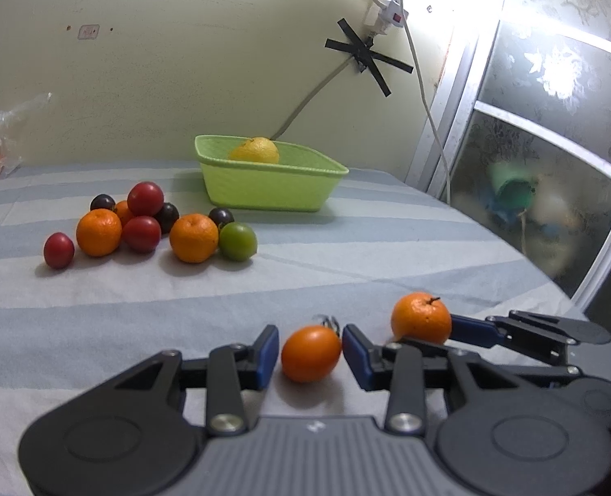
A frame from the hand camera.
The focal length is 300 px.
is the camera less than 30 cm away from the small oval orange fruit at (311, 354)
Answer yes or no.
yes
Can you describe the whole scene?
A table with a striped cover holds a loose group of small round fruits in several colours, with a basket behind them. Black gripper jaws in the foreground are around an orange fruit, and another orange fruit is by a second black gripper on the right. Behind the table are a pale wall with a taped cable and a framed glass panel.
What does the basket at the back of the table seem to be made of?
It seems to be made of plastic.
How far is the spot at pixel (243, 165) from where the picture was taken (centimeters)? Digits only.
27.4
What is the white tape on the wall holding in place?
The tape is black, and it holds a cable.
Measure the yellow citrus at (255, 150) to the small oval orange fruit at (311, 354), straight line. Measure in centimeters. Digits only.
26.9
Along the viewing direction, how far away is the green basket at (268, 185) (centimeters)? Digits only.
30.3
